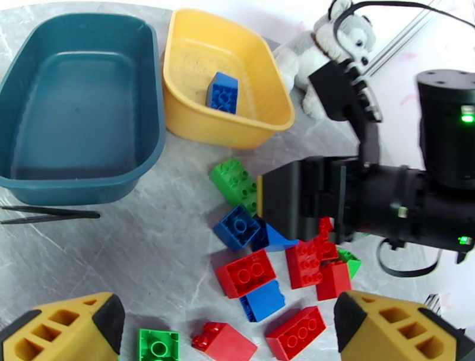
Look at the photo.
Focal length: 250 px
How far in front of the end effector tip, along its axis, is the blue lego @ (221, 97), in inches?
That'd be 9.9in.

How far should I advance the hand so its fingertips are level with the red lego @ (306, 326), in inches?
Approximately 2.7in.

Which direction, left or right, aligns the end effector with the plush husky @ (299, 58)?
Should be right.

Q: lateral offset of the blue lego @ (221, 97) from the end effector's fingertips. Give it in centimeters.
Close to 1.3cm left.

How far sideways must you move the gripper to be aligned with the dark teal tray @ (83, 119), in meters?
About 0.158m left, I think.

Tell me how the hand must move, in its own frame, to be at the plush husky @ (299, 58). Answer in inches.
Go 4.5in right, 4.2in up and 14.5in forward.

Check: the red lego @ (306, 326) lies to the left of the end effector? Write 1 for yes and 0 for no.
0

